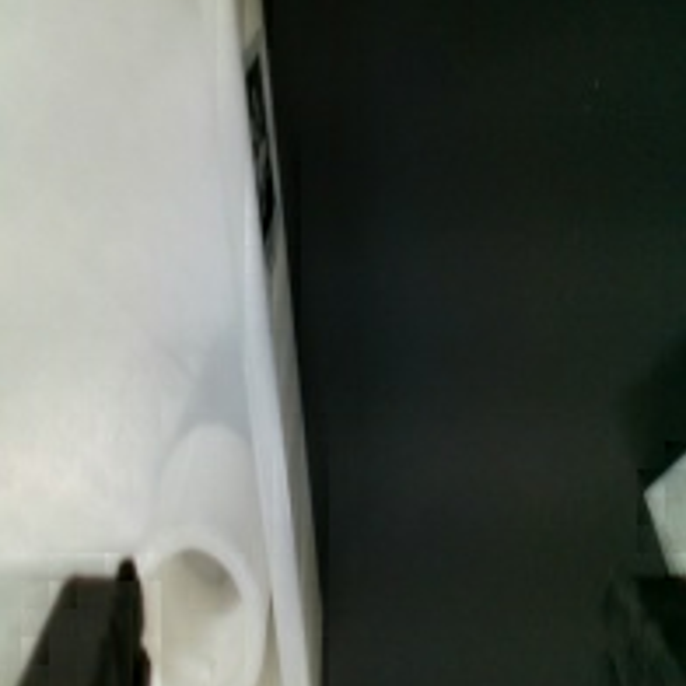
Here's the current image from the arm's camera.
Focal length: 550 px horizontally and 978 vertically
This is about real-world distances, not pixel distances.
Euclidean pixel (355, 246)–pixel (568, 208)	5.3 centimetres
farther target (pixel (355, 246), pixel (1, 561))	pixel (1, 561)
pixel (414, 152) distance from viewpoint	13.4 centimetres
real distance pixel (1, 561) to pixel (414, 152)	13.5 centimetres
